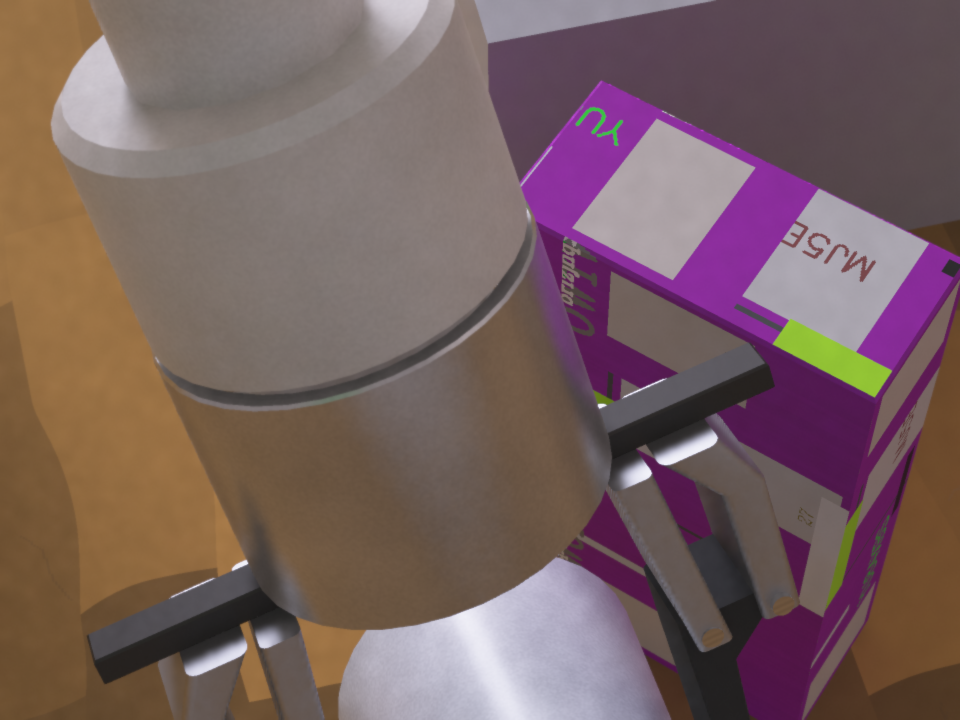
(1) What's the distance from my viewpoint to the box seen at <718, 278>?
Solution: ~48.2 cm
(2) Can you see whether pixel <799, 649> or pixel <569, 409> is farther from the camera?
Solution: pixel <799, 649>
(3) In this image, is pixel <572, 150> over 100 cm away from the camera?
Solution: no
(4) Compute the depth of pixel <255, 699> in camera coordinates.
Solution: ~61.5 cm
